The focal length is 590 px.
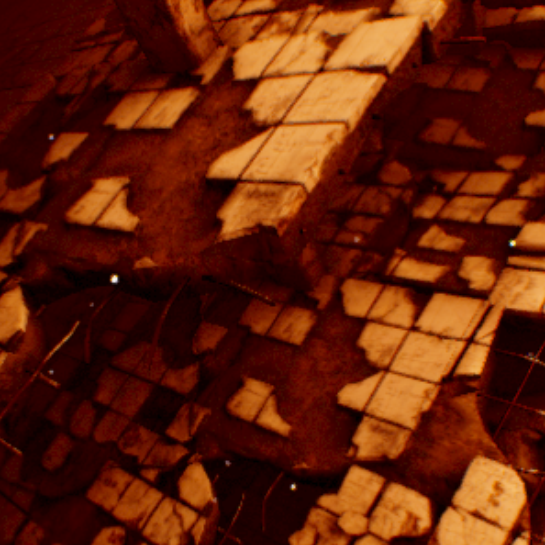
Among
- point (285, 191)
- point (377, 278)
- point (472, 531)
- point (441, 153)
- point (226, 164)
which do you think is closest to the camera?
point (285, 191)

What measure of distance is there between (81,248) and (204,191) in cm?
106

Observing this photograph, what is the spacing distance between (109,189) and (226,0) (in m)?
2.79

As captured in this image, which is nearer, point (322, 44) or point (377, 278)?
point (322, 44)

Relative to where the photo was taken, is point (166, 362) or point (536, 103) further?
point (536, 103)

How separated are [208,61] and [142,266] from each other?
2.49m

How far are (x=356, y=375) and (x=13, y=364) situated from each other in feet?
12.5

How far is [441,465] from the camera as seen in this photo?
553 centimetres

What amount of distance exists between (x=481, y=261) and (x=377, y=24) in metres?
3.13

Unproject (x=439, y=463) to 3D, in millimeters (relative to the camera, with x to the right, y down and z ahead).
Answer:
(1549, 1824, 5550)

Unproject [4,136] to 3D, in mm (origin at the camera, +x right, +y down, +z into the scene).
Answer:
(-3113, -1533, 6764)

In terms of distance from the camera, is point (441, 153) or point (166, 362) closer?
point (166, 362)

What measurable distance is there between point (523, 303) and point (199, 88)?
12.6ft

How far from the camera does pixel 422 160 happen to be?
9.11 meters

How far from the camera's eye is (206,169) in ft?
14.9

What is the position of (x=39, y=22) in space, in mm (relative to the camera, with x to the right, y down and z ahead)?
(-3775, -3904, 9725)

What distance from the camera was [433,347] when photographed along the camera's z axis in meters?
6.35

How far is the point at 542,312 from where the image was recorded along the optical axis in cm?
622

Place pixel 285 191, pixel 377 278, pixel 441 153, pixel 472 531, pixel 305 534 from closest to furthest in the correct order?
pixel 285 191
pixel 472 531
pixel 305 534
pixel 377 278
pixel 441 153

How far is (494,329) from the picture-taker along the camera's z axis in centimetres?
644

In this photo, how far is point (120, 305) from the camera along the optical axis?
8.96 meters

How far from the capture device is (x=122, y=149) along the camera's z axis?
535cm

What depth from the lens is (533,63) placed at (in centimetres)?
974
